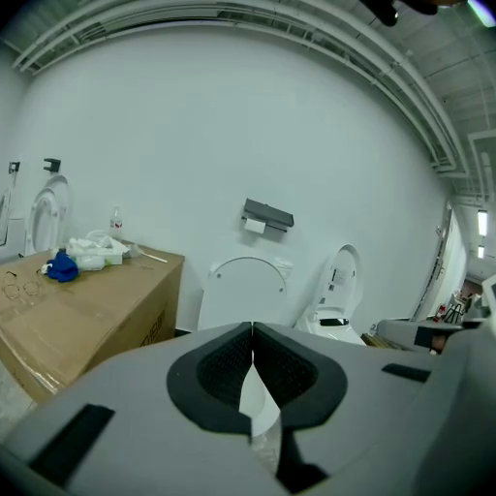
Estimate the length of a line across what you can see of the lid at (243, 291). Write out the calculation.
Real size: about 35.3 cm
Endpoints: (203, 295), (285, 287)
Apparent size = sqrt((285 - 203)^2 + (295 - 287)^2) = 82 px
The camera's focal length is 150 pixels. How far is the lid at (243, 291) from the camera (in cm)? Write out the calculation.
Depth = focal length * real size / apparent size = 150 * 35.3 / 82 = 64.6 cm
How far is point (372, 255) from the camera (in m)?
1.018
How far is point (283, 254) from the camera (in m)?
0.910
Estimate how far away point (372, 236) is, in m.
0.978
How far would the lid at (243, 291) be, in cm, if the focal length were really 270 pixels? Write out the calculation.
Depth = focal length * real size / apparent size = 270 * 35.3 / 82 = 116.2 cm
